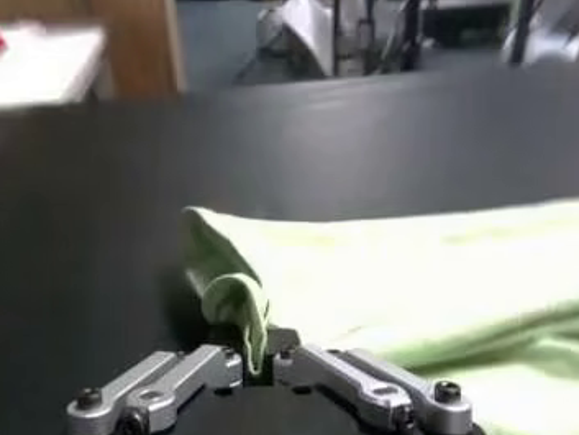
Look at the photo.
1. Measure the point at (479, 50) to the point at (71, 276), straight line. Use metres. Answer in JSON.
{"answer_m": 3.783}
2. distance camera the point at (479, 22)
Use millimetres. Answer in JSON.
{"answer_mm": 3834}
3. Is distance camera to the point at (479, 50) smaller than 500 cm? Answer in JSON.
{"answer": true}
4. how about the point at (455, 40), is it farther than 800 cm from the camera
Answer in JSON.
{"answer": false}
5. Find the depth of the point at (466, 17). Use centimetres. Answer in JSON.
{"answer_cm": 382.3}
